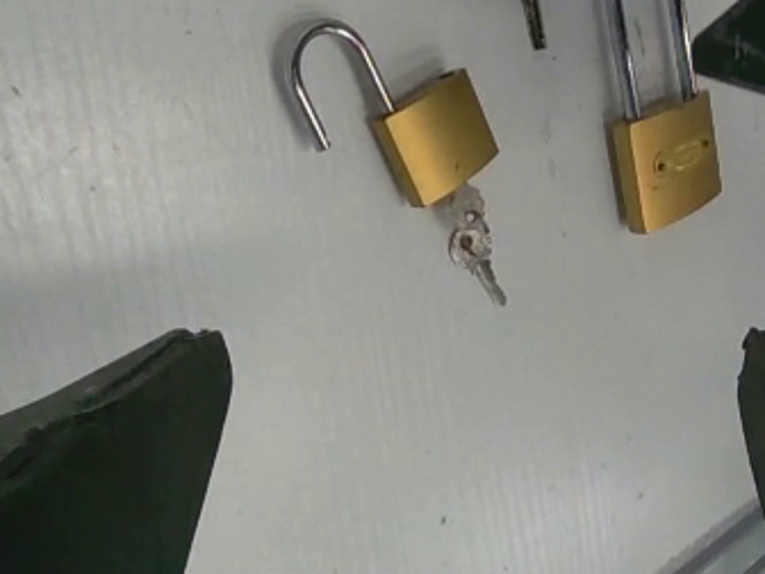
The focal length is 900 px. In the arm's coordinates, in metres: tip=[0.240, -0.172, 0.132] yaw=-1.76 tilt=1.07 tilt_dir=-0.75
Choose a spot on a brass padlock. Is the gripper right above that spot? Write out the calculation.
Brass padlock: pixel (665, 151)
Going straight down, the gripper lands at: (171, 293)
Offset right in the image ≈ 0.198 m
Offset up in the image ≈ 0.045 m
Image right, in the arm's axes = (cos(yaw), sin(yaw)) = (cos(-1.76), sin(-1.76)) = (-0.188, -0.982)
Image up, in the arm's axes = (-sin(yaw), cos(yaw)) = (0.982, -0.188)
Move = offset right × image right + offset up × image up = 0.198 × (-0.188, -0.982) + 0.045 × (0.982, -0.188) = (0.007, -0.203) m
Goal = tip + move = (0.240, -0.172) + (0.007, -0.203) = (0.247, -0.375) m
Distance to move = √(0.007² + (-0.203)²) = 0.203 m
Lined up (within 0.02 m)? 0.203 ≥ 0.02, so no
